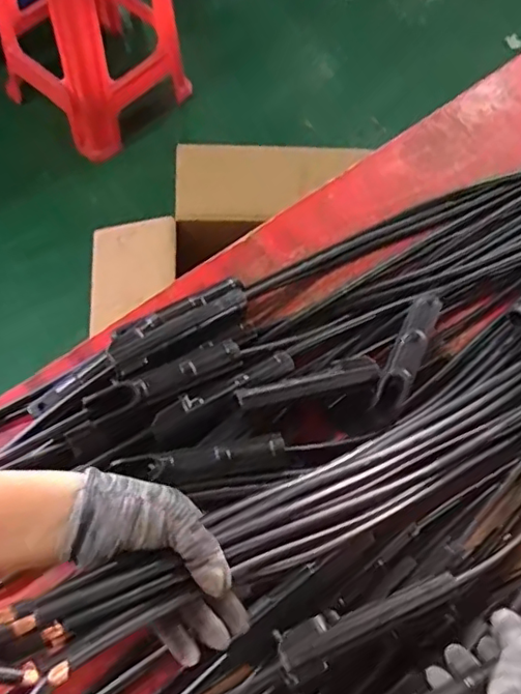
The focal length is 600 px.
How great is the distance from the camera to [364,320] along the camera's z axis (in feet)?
2.13

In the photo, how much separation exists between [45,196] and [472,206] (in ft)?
3.80

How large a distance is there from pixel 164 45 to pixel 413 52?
77.4 cm

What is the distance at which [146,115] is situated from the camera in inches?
62.50

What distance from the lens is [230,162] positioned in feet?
3.60

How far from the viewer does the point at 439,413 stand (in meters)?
0.59

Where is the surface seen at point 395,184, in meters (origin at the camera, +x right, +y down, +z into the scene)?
(0.168, -0.203, 0.748)

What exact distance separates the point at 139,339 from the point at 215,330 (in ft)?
0.27

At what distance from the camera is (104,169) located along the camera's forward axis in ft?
5.03

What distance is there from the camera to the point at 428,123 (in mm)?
777

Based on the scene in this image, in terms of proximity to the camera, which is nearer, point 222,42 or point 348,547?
point 348,547

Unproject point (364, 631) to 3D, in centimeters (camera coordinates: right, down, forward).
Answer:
(7.9, 21.8, 45.8)

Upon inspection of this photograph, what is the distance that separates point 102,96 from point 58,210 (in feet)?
1.10

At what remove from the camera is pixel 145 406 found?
551 mm

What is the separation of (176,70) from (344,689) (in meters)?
1.44

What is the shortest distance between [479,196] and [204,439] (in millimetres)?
453

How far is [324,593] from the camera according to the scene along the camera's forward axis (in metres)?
0.49

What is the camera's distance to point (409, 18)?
1.76 m

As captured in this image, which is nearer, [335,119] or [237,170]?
[237,170]

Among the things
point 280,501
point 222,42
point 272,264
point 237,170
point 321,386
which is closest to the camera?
point 280,501

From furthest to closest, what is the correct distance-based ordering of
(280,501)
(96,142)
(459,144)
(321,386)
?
(96,142)
(459,144)
(321,386)
(280,501)

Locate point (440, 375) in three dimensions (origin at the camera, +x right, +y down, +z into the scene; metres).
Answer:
(0.193, 0.031, 0.642)

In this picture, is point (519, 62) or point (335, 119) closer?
point (519, 62)
